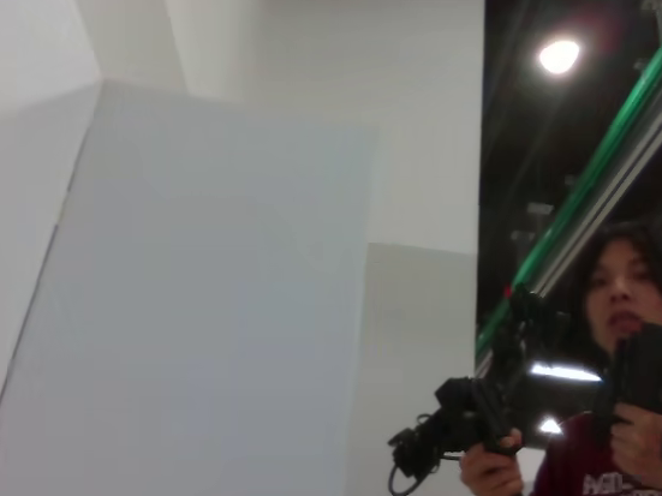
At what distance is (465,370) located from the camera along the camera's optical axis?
75.58 inches

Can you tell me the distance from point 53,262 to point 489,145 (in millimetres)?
4411

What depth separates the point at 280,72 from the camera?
2293 mm

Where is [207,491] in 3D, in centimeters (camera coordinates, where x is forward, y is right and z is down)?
(77.5, -13.2, 26.1)

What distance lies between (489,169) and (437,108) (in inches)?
118.65

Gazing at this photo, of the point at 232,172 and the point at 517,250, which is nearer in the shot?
the point at 232,172

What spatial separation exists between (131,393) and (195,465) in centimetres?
10.9

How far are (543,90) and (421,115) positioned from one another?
2.51m

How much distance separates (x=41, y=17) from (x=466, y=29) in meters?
1.86

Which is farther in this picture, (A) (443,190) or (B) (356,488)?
(A) (443,190)

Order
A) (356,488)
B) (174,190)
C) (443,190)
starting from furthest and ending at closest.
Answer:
(443,190)
(356,488)
(174,190)

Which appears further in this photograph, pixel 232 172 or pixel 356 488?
pixel 356 488

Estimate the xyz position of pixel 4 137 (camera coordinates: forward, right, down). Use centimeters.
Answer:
(74.9, -33.5, -11.3)

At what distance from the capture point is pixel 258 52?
7.606 ft

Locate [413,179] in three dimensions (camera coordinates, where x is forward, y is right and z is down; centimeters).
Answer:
(215.8, 24.2, -20.1)

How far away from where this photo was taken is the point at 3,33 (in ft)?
2.39

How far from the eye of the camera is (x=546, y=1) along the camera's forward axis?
13.094 ft

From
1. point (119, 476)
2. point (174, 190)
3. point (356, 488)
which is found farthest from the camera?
point (356, 488)

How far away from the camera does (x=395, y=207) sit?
2.11 m

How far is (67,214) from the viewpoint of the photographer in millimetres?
904

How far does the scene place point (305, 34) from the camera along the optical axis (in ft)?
7.79

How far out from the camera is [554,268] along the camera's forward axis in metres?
4.89

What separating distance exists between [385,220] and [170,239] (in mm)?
1240
